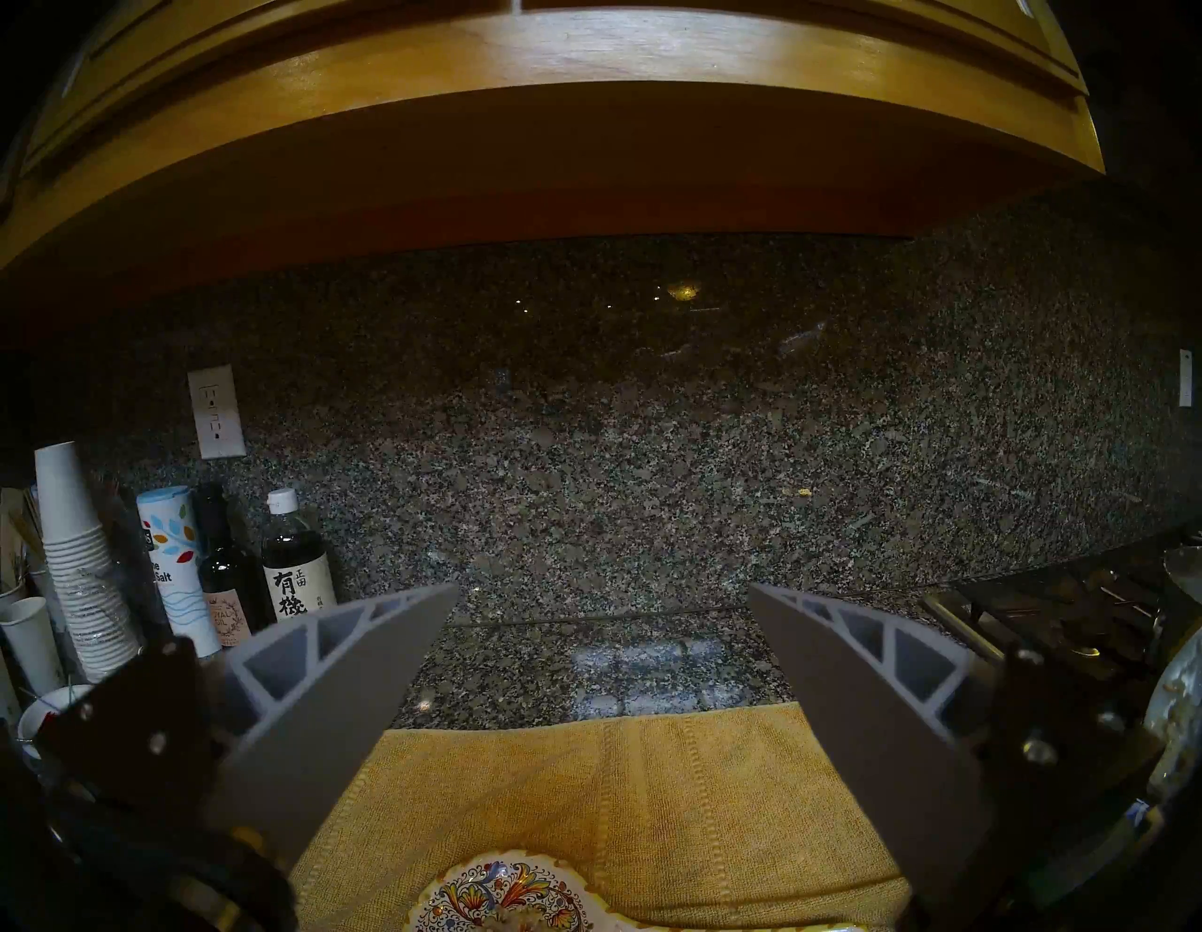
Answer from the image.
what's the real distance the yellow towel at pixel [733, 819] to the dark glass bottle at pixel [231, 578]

Approximately 55.5 cm.

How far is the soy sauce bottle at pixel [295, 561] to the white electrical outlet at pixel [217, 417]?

21.9 cm or so.

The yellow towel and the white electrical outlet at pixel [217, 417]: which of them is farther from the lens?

That would be the white electrical outlet.

